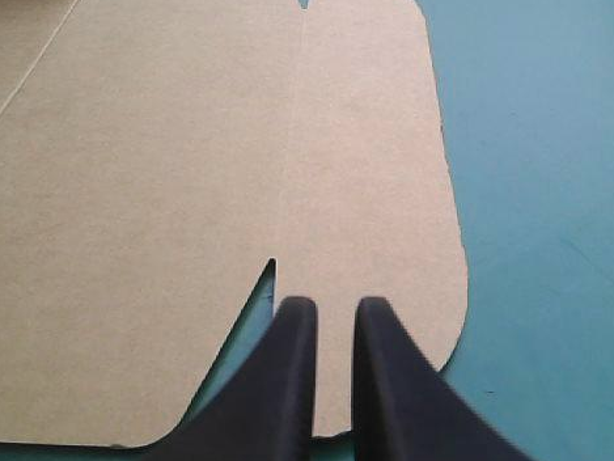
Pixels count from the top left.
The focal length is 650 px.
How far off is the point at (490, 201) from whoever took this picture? ~378 mm
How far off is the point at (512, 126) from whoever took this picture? ~430 mm
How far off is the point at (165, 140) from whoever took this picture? ~401 mm
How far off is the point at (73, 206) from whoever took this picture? ~358 mm
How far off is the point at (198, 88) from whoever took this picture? ~445 mm
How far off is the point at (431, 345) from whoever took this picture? ~309 mm
